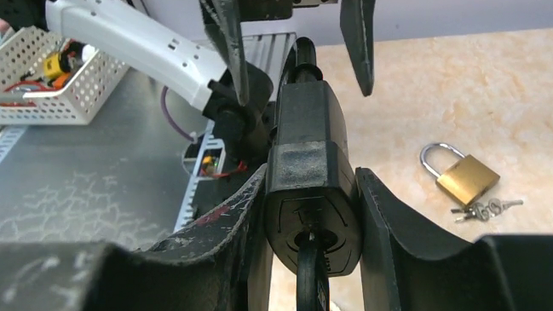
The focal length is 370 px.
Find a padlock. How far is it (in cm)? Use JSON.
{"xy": [469, 177], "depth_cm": 47.2}
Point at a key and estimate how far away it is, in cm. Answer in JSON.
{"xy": [497, 205], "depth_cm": 45.9}
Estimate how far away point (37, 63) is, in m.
0.732
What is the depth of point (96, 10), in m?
0.402
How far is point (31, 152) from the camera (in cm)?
60.4
